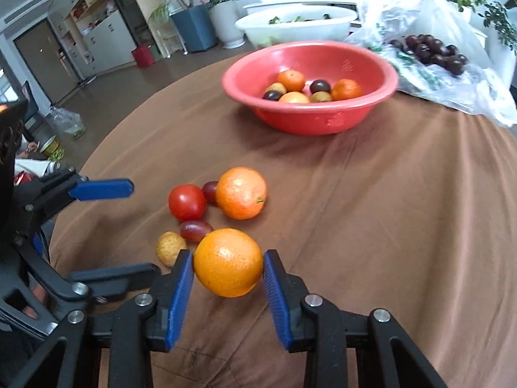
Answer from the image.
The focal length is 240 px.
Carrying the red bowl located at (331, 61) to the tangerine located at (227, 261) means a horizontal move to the left in the frame.
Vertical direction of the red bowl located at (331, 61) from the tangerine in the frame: up
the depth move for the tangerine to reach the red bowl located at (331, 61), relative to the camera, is farther
